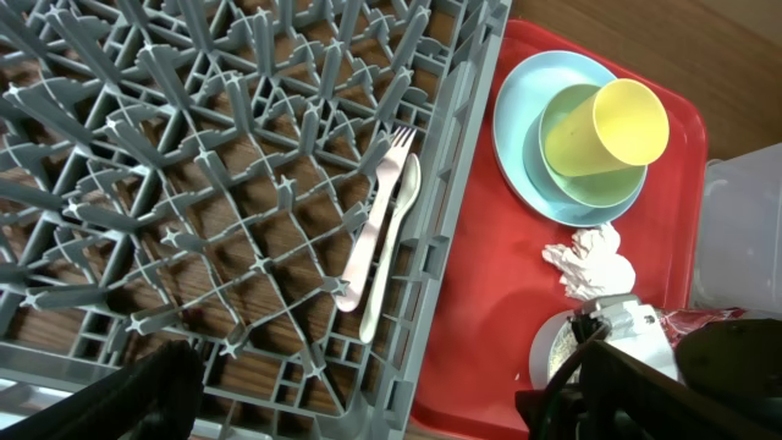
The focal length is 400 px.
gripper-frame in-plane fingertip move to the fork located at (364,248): 2.1 cm left, 8.6 cm down
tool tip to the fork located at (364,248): 22.1 cm
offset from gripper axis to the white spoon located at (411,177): 1.6 cm right, 4.5 cm down
